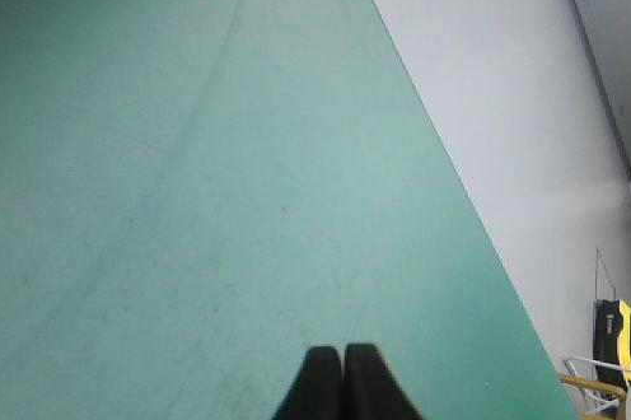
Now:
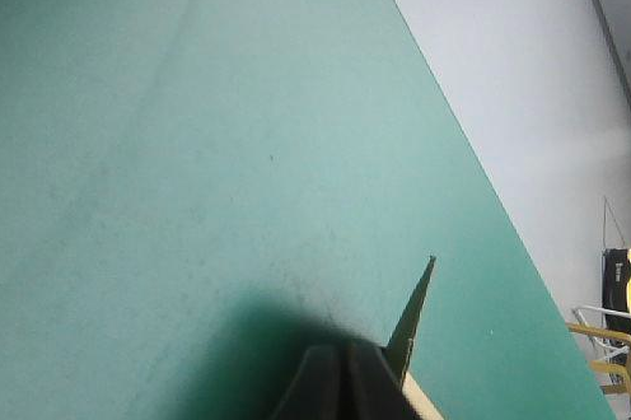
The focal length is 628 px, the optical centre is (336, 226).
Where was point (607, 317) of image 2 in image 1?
[598, 369]
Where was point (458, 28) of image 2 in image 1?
[457, 79]
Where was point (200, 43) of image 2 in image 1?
[223, 101]
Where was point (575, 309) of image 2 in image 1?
[566, 360]
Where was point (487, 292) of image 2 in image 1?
[483, 343]
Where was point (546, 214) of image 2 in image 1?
[539, 263]
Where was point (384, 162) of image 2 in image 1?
[388, 214]
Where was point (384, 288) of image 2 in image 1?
[385, 337]
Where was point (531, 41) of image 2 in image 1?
[527, 93]
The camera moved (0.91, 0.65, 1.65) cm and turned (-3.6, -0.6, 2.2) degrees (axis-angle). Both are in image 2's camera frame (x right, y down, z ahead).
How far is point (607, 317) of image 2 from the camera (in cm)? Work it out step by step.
Same point in image 1: (598, 369)
Lens distortion: small
Corrected for the turn = (598, 369) rotated by (3.6, 0.6, -2.2) degrees = (607, 318)
Disparity in y = 318 - 317 = 1 px, too small to triangulate
Depth by eye ≈ 350.5 cm
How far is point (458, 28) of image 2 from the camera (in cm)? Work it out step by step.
Same point in image 1: (457, 79)
Lens distortion: small
Corrected for the turn = (457, 79) rotated by (3.6, 0.6, -2.2) degrees = (459, 32)
Disparity in y = 32 - 28 = 4 px, too small to triangulate
Depth by eye ≈ 253.9 cm
